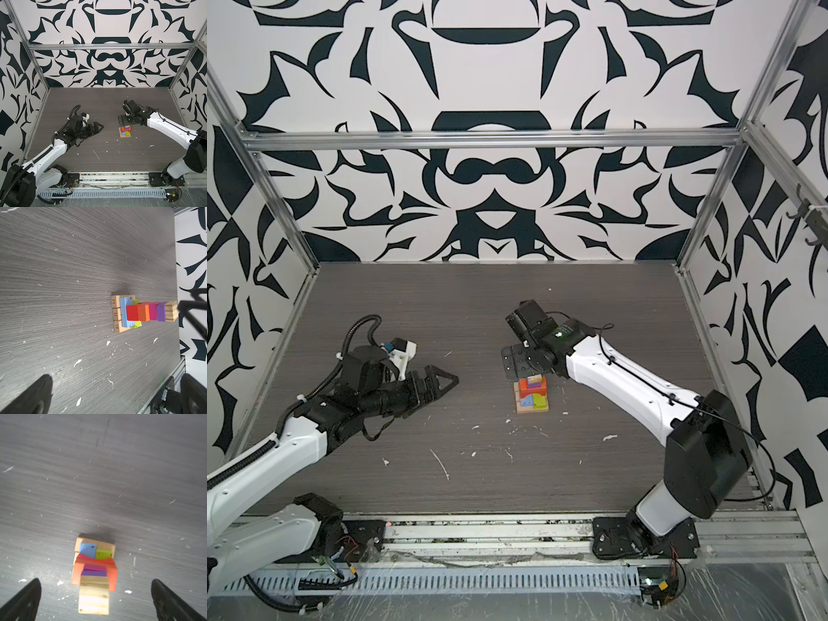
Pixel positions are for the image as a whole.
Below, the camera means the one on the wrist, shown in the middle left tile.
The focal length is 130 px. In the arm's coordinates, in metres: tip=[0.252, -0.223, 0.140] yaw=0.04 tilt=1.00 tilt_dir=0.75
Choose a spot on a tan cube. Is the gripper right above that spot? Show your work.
Tan cube: pixel (171, 311)
Where the gripper would land: (39, 354)
Gap right in the image ≈ 0.170 m
Gap up in the image ≈ 0.057 m
Image right, in the arm's axes = (cos(yaw), sin(yaw)) = (cos(0.04), sin(0.04)) = (0.999, 0.040)
Image up, in the arm's axes = (-sin(yaw), cos(yaw)) = (-0.040, 0.999)
Move = gap right * image right + gap up * image up = 0.170 * (0.999, 0.040) + 0.057 * (-0.040, 0.999) = (0.168, 0.064) m
Target = tip + move = (0.252, -0.223) + (0.168, 0.064) = (0.420, -0.159) m
Distance to move = sqrt(0.168^2 + 0.064^2) = 0.180 m
Lined up (within 0.02 m)? 0.180 >= 0.02, so no
